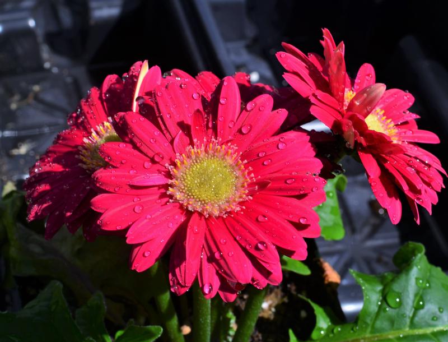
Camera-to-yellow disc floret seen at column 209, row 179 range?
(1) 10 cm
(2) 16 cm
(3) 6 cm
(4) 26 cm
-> (4)
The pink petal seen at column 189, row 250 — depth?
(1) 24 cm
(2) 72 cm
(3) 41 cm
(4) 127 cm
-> (1)
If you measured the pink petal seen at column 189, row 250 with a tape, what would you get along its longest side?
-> 2 cm
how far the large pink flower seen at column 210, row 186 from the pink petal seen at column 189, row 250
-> 3 cm
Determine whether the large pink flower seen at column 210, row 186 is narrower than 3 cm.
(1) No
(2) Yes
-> (1)
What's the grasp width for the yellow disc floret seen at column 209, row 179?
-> 3 cm
